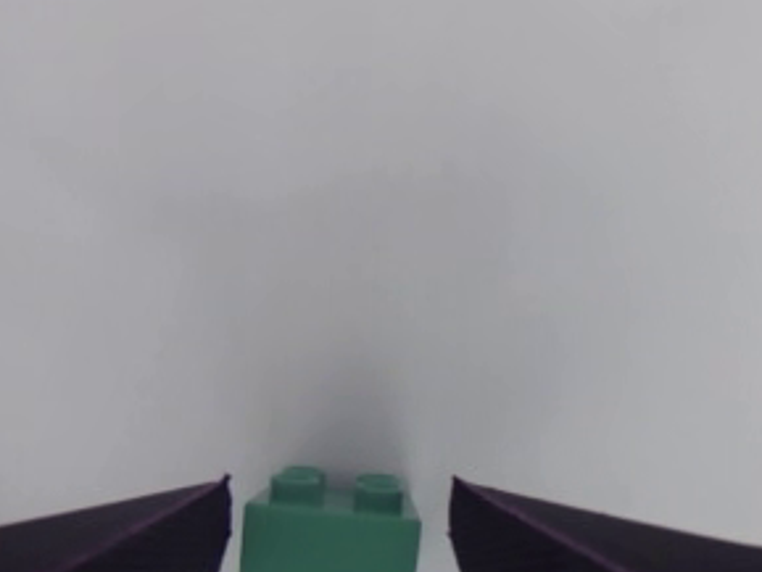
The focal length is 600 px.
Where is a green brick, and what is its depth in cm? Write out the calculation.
Pixel: (328, 536)
Edges: (242, 532), (418, 549)
Size in the image = √((418 - 242)² + (549 - 532)²) = 177 px
Physical size ≈ 3.4 cm
Distance from the camera = focal length × physical size / size in the image = 600 × 3.4 / 177 = 11.5 cm
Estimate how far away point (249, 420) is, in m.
0.135
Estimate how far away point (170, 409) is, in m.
0.137
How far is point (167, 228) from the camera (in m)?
0.141
